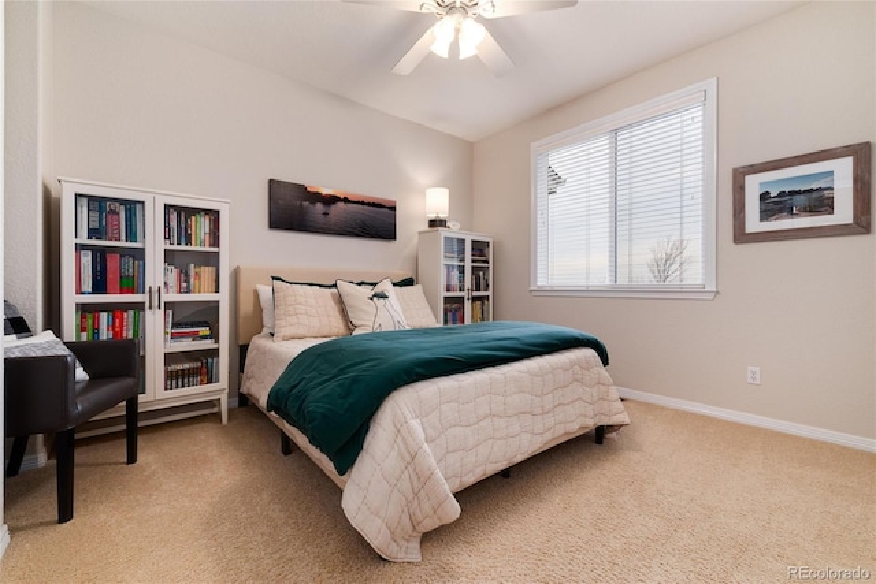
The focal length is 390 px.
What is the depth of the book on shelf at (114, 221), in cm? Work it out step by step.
Edge pixels: (115, 201), (115, 241)
True size ≈ 23.1 cm
Apparent size = 241 − 201 = 40 px
Distance = focal length × true size / apparent size = 390 × 23.1 / 40 = 225.2 cm
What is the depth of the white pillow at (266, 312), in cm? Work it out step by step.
Edge pixels: (263, 285), (268, 333)
True size ≈ 35.2 cm
Apparent size = √((268 − 263)² + (333 − 285)²) = 48 px
Distance = focal length × true size / apparent size = 390 × 35.2 / 48 = 286.0 cm
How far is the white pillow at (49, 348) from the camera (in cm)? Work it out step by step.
Edge pixels: (4, 347), (87, 374)
True size ≈ 36.1 cm
Apparent size = √((87 − 4)² + (374 − 347)²) = 87 px
Distance = focal length × true size / apparent size = 390 × 36.1 / 87 = 161.8 cm
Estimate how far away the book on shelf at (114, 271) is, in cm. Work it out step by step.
Edge pixels: (113, 252), (113, 294)
True size ≈ 24.1 cm
Apparent size = 294 − 252 = 42 px
Distance = focal length × true size / apparent size = 390 × 24.1 / 42 = 223.8 cm
